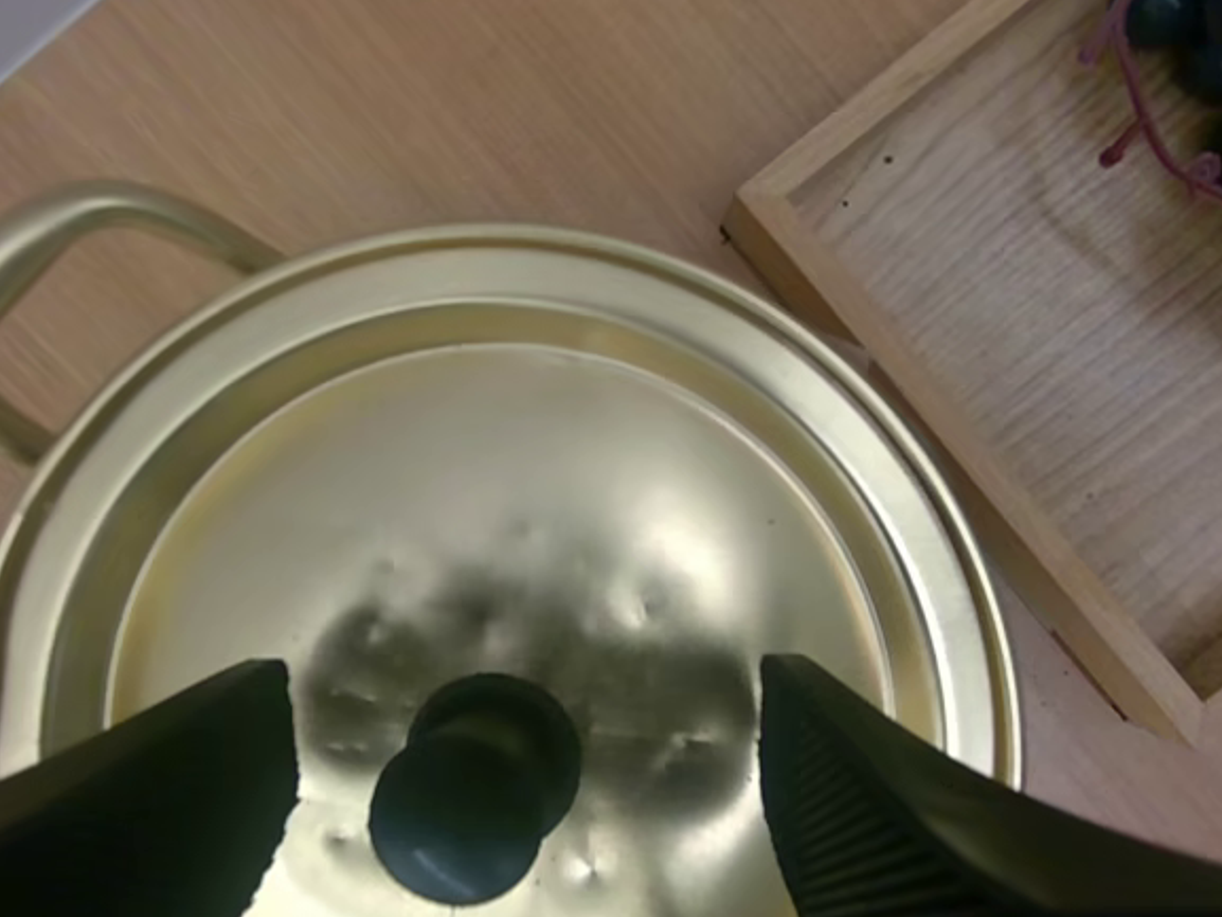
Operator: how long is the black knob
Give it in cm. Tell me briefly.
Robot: Probably 3.3 centimeters.
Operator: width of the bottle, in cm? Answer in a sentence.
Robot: I'd need a view that shows the bottle, and this one doesn't.
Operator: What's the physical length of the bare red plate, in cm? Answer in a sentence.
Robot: This image doesn't seem to have a bare red plate in it.
